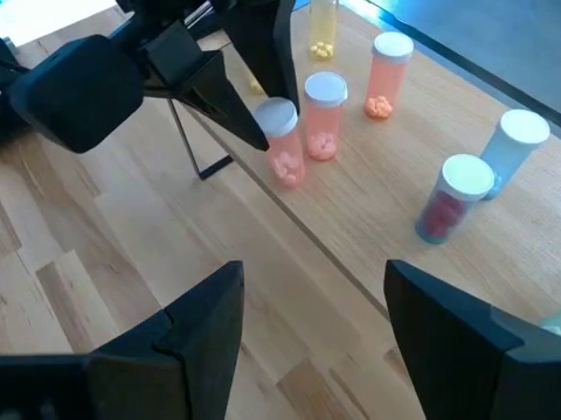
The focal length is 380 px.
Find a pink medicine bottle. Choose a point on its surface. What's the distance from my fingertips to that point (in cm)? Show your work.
Where the fingertips would meet: at (321, 274), depth ≈ 10.9 cm
Pink medicine bottle: at (325, 83), depth ≈ 23.8 cm
Ahead = object depth - fingertip depth = 23.8 - 10.9 = 12.9 cm
Right of the fingertips ≈ 1.5 cm
Down from the fingertips ≈ -9.8 cm
Distance = sqrt(ahead^2 + right^2 + down^2) = sqrt(12.9^2 + 1.5^2 + (-9.8)^2) = 16.3 cm
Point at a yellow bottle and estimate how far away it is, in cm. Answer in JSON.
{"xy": [321, 28], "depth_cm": 32.1}
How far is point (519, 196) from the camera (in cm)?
26.0
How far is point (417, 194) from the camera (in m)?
0.27
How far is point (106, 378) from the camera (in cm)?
3.8
